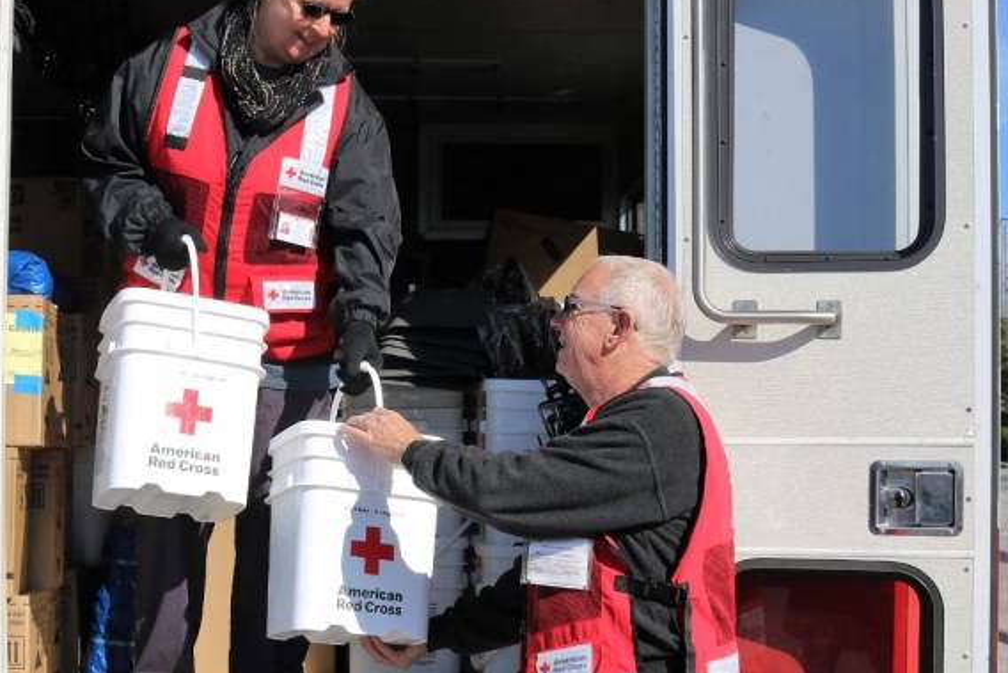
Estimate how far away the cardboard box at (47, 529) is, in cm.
427.3
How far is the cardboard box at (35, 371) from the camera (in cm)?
397.7
